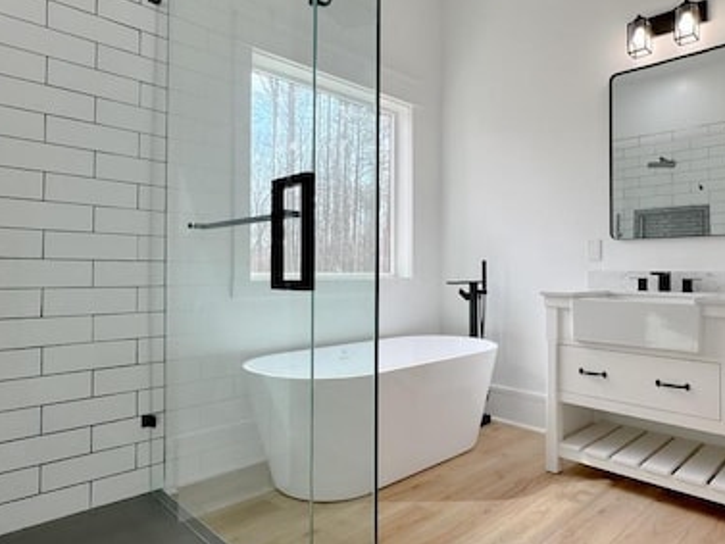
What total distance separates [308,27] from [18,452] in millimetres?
1731

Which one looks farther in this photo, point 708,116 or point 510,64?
point 510,64

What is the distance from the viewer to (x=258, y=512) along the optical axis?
5.18ft

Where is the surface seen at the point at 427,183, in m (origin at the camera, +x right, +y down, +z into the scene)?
(0.49, -0.64, 3.54)

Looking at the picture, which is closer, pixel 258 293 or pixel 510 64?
pixel 258 293

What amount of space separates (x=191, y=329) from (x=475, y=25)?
2805mm

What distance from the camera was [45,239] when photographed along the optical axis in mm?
1893

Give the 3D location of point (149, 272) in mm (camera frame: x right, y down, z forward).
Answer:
(-861, -2, 2125)

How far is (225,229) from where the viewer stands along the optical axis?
1.73 meters

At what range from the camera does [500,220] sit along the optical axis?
10.4 feet

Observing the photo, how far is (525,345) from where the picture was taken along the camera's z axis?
3025 mm

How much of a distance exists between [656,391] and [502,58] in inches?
90.5

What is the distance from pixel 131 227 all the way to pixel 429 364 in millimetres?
1397

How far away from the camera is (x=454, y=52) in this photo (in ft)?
11.5

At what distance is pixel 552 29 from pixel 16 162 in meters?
2.84

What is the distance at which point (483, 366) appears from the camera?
2.54 metres

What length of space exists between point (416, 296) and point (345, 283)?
2.13 meters

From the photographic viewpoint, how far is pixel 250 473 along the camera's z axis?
1.63m

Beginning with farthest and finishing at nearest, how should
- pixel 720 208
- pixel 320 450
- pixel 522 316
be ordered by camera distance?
1. pixel 522 316
2. pixel 720 208
3. pixel 320 450

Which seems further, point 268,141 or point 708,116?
point 708,116

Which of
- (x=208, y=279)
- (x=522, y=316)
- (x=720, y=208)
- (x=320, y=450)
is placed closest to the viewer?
(x=320, y=450)

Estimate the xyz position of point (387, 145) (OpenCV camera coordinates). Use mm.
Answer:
(190, -882, 3404)

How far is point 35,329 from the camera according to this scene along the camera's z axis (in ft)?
6.18
